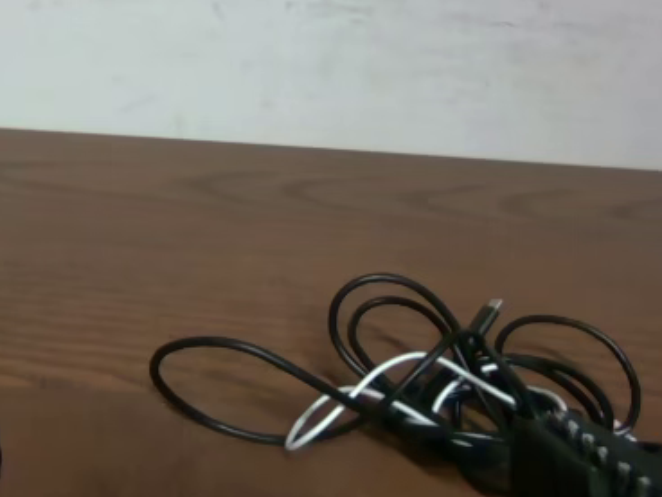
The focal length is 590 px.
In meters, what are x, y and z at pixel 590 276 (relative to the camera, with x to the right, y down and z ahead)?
(0.197, 0.021, 0.474)

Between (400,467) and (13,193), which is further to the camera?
(13,193)

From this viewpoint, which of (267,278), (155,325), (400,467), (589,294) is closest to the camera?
(400,467)

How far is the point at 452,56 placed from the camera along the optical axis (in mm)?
588

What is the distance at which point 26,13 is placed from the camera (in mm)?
515

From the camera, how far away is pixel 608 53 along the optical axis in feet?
1.987

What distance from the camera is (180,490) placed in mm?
264

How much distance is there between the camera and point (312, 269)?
431mm

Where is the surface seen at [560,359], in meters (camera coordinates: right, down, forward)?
(0.142, 0.069, 0.387)

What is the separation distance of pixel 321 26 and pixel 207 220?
0.744 feet

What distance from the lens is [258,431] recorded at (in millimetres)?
300

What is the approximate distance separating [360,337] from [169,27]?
35.7 centimetres

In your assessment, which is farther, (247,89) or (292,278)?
(247,89)

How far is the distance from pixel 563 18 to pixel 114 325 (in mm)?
500

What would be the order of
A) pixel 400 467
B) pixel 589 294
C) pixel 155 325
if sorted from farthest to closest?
pixel 589 294
pixel 155 325
pixel 400 467

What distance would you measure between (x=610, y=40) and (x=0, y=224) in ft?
1.915

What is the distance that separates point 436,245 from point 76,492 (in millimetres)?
323

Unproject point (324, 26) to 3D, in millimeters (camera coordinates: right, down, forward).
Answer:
(-7, -212, 556)

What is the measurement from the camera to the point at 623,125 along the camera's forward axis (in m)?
0.650

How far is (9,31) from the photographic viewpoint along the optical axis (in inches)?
20.54

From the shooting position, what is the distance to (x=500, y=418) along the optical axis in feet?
0.995

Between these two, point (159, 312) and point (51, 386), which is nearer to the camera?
point (51, 386)

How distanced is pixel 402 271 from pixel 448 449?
0.642ft
